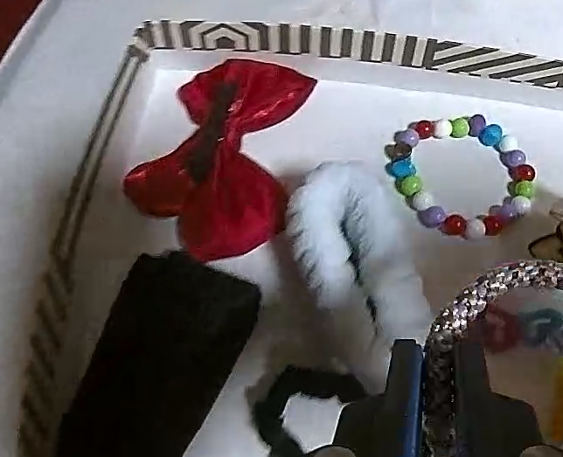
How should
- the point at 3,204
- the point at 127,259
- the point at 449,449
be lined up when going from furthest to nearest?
1. the point at 3,204
2. the point at 127,259
3. the point at 449,449

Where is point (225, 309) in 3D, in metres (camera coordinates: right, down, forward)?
(-0.022, 0.030, 0.198)

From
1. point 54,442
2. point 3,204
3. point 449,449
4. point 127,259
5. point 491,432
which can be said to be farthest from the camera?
point 3,204

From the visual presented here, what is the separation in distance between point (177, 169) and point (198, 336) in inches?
3.04

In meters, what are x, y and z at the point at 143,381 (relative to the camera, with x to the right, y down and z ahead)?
(-0.052, 0.053, 0.184)

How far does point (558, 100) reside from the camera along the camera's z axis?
9.88 inches

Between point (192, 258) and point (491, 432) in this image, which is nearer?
point (491, 432)

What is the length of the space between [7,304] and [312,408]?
0.151m

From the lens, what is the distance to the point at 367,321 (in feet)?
0.584

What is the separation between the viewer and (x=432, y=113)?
260mm

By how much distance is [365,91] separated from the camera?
0.877 ft

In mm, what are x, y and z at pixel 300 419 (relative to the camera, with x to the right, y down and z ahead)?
(4, 74, 200)

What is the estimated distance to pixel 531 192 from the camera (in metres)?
0.231

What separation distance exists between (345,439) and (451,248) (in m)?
0.155

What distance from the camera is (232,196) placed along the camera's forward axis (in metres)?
0.221

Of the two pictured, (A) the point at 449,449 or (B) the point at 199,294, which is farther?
(B) the point at 199,294

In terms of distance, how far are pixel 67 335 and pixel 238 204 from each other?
0.297ft

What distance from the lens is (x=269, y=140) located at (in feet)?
0.845

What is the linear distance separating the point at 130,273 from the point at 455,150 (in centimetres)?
16.1

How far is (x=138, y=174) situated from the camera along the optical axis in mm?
241

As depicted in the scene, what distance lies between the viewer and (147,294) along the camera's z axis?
0.205 m

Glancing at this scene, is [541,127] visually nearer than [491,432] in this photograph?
No

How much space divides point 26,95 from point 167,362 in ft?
0.637
